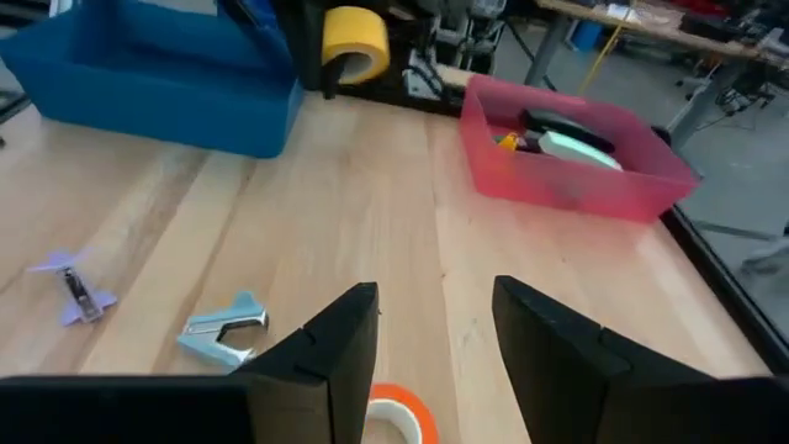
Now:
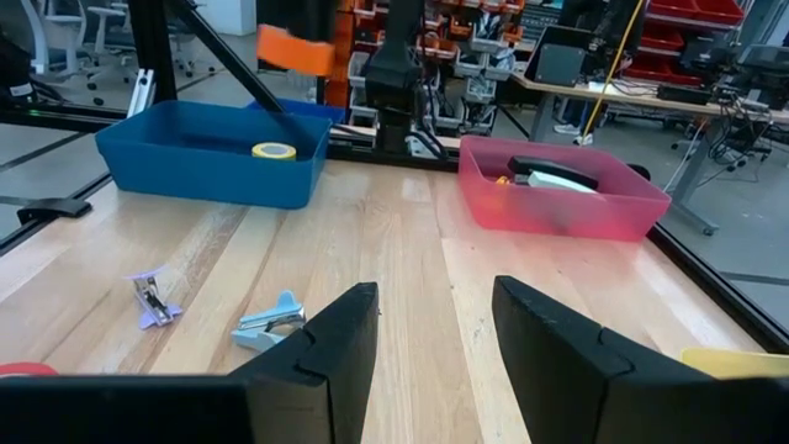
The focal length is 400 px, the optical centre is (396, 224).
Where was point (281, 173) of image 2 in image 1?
[249, 113]
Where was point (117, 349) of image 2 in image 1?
[32, 351]
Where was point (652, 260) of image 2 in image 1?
[663, 249]
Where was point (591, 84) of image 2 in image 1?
[611, 6]
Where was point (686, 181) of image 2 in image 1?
[685, 125]
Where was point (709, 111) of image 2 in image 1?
[729, 52]
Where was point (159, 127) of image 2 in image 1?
[93, 35]
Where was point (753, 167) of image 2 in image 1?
[753, 113]
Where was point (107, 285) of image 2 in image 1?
[20, 259]
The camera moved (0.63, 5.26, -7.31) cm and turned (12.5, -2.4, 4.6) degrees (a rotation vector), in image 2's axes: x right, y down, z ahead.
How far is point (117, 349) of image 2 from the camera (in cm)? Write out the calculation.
In image 1: (32, 351)
Lens distortion: small
With the camera's turn undone = (32, 351) rotated by (-12.5, 2.4, -4.6) degrees = (40, 480)
Parallax in y = 480 − 349 = 131 px
Pixels from centre = 480 − 224 = 256 px
Depth = (focal length × move down − pixels from centre × move ahead) / parallax = (400 × 5.26 − 256 × (-7.31)) / 131 = (2104 − (-1871.36)) / 131 = 3975.36 / 131 = 30.3 cm
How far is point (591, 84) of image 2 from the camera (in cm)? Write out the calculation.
In image 1: (611, 6)
Lens distortion: small
With the camera's turn undone = (611, 6) rotated by (-12.5, 2.4, -4.6) degrees = (598, 90)
Parallax in x = 598 − 591 = 7 px, too small to triangulate
Depth by eye ≈ 213.7 cm
